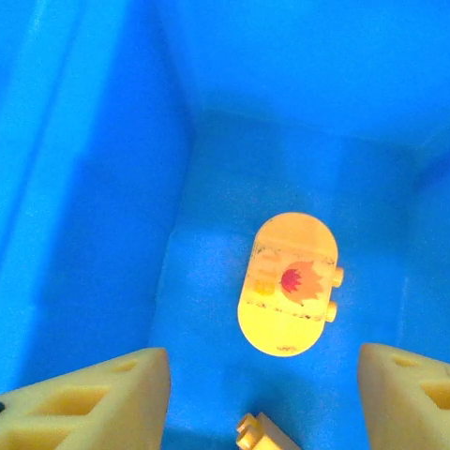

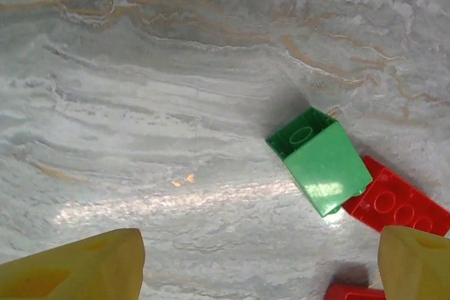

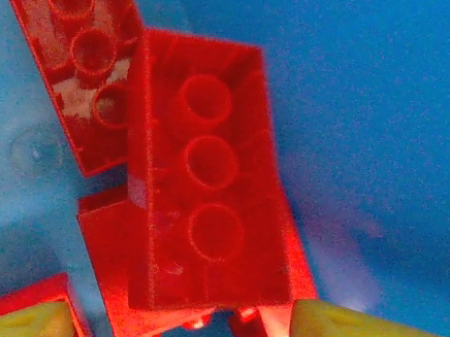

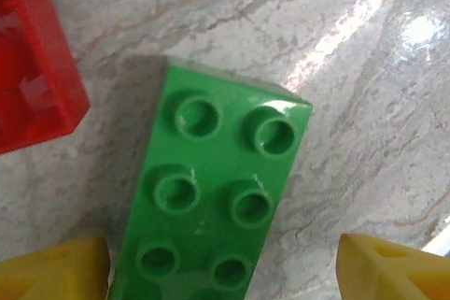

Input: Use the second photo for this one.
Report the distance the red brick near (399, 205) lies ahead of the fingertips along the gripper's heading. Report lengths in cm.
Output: The red brick near (399, 205) lies ahead of the gripper tips, along the gripper axis, by 8.4 cm.
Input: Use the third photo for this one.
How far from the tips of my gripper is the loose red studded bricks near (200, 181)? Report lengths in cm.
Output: The loose red studded bricks near (200, 181) is located 3.3 cm from the end effector's fingertips.
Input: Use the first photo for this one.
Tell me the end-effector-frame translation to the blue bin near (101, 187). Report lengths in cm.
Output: Expressed in the hand's own frame, the displacement to the blue bin near (101, 187) is 4.6 cm to the left, 3.7 cm up and 2.9 cm forward.
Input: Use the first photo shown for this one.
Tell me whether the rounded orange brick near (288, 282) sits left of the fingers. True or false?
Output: false
